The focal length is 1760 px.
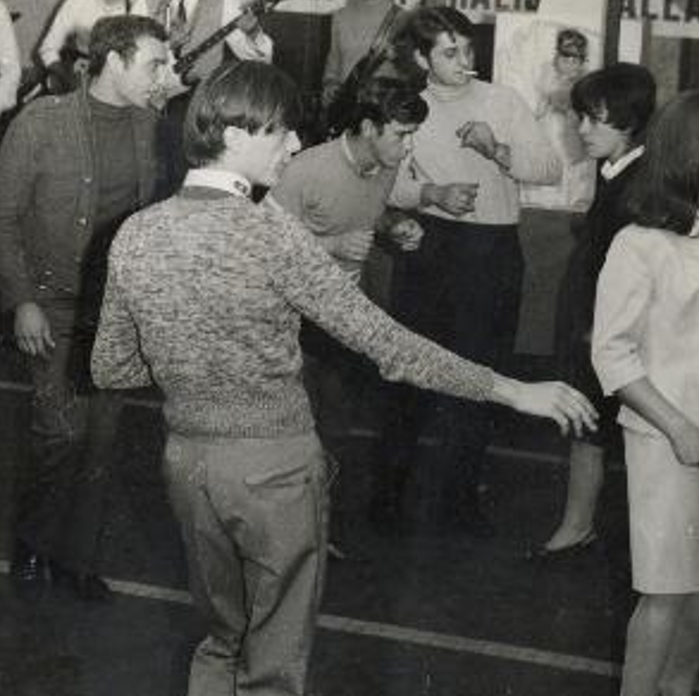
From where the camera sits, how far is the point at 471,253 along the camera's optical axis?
21.2 feet

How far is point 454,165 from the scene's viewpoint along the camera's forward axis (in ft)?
20.8

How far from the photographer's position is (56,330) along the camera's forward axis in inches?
222

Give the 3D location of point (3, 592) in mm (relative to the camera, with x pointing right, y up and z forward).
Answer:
(-1150, -812, 5838)

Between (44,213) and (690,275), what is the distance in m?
2.18

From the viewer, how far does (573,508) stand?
640 centimetres

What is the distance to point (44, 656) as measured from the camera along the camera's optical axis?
533cm

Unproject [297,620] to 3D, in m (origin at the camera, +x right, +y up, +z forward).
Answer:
(-0.11, -0.58, 3.77)

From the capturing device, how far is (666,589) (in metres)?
4.42

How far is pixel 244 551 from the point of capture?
3727mm

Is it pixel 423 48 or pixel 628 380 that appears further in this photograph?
pixel 423 48

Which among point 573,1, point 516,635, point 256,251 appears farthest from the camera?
point 573,1

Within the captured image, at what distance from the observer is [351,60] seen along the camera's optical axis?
9.28m

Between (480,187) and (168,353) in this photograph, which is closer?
(168,353)

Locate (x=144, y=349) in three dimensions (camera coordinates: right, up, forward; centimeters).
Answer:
(-44, 0, 376)

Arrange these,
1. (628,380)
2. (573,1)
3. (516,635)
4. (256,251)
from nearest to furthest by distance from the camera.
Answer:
(256,251), (628,380), (516,635), (573,1)

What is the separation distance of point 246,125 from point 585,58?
5844mm

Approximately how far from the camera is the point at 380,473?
662 centimetres

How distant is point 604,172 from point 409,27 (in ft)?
3.32

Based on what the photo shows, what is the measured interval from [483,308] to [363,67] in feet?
3.24

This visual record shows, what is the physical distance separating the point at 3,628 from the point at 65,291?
3.54ft

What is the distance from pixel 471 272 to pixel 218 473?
2.92 meters

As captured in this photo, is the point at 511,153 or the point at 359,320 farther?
the point at 511,153
